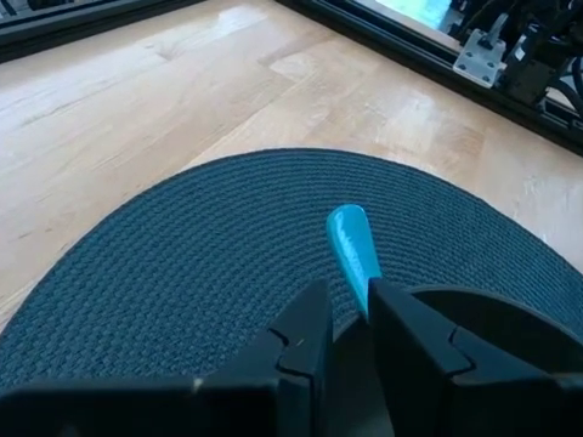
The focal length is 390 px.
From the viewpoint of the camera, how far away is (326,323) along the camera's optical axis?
77 millimetres

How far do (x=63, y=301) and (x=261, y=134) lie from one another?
0.184 metres

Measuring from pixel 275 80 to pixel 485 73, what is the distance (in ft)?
0.846

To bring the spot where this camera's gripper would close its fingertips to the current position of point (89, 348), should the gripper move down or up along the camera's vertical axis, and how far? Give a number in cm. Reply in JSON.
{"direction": "down", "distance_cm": 3.7}

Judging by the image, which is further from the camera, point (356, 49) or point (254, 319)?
point (356, 49)

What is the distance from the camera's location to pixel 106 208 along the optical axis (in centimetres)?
23.1

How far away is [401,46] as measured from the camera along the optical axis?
46.3 cm

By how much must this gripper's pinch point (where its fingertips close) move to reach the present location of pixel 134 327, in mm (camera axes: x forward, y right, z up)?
(77, -89, -30)

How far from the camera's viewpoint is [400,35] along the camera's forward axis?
1.634 ft

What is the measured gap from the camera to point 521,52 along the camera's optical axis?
1.383ft

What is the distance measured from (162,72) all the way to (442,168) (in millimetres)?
256

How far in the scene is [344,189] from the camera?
286 millimetres

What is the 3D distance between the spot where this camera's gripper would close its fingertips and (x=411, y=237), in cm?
17.5

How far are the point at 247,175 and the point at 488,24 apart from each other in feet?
1.648

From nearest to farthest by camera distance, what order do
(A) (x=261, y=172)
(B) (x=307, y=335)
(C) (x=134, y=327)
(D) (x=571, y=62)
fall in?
(B) (x=307, y=335), (C) (x=134, y=327), (A) (x=261, y=172), (D) (x=571, y=62)

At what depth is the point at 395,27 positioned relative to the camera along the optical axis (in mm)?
497

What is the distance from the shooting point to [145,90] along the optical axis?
314mm

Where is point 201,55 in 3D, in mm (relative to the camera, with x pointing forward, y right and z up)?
(370, -84, 152)

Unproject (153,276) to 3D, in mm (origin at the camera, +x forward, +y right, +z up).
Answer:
(205, -71, -30)

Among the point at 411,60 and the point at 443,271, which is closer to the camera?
the point at 443,271

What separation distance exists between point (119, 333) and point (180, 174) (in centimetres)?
11.1

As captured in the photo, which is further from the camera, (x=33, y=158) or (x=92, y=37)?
(x=92, y=37)

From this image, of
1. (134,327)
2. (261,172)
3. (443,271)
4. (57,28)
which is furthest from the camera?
(57,28)

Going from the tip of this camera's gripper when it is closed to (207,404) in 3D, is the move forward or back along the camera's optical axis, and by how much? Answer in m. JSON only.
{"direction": "back", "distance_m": 0.074}

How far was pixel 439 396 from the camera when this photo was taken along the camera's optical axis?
0.195ft

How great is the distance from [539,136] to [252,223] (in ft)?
1.235

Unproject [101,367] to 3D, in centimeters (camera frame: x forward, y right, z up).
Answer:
(17.1, -8.1, -6.4)
